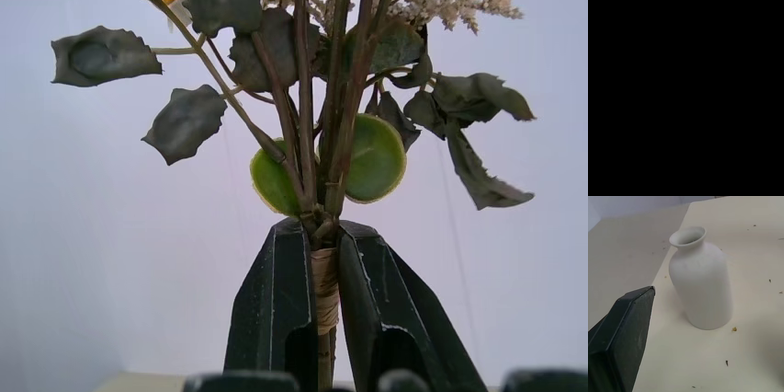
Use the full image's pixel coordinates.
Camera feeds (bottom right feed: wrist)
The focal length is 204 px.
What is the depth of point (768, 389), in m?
0.224
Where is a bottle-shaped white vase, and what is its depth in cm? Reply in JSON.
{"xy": [700, 282], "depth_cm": 24.7}
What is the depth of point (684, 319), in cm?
33.0
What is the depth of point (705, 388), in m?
0.242
